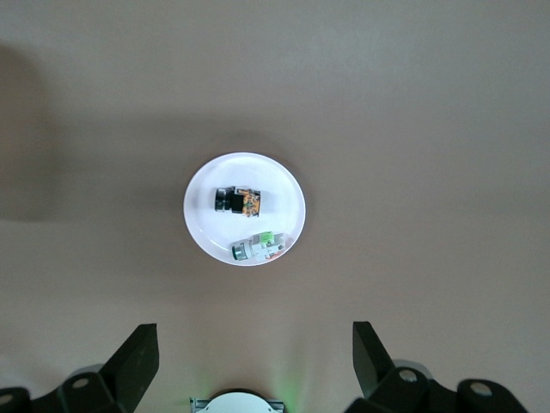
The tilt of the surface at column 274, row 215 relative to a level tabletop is 3 deg.
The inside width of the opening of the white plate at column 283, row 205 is 6.9 inches.
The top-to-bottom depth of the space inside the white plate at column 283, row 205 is 0.5 inches.
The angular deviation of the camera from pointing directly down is 20 deg.
